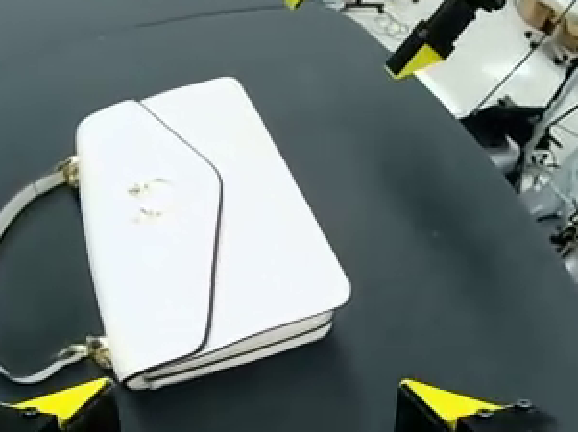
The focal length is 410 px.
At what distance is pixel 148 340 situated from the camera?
0.189 metres

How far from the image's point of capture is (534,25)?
120.49 inches

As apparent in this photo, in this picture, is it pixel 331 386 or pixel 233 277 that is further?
pixel 331 386

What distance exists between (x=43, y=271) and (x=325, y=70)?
0.355 m

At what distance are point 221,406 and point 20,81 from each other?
15.84 inches

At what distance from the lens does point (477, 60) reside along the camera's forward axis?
2.220 meters

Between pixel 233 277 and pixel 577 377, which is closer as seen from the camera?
pixel 233 277

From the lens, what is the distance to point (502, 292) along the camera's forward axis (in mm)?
309

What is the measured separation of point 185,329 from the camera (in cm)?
19.2

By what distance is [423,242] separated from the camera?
1.062 feet

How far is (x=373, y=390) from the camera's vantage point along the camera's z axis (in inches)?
9.70

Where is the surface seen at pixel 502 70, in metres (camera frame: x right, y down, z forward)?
(1.378, -0.953, 2.243)

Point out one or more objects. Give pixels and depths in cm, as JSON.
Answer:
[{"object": "bag", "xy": [198, 225], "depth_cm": 22.5}]

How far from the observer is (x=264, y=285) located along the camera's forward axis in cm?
21.4

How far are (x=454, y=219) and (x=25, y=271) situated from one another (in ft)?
1.162

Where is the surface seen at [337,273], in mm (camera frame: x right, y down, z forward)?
(27, 31, 222)

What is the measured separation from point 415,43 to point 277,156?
12.8 cm

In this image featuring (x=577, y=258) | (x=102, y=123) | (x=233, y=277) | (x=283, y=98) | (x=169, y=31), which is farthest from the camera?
(x=577, y=258)
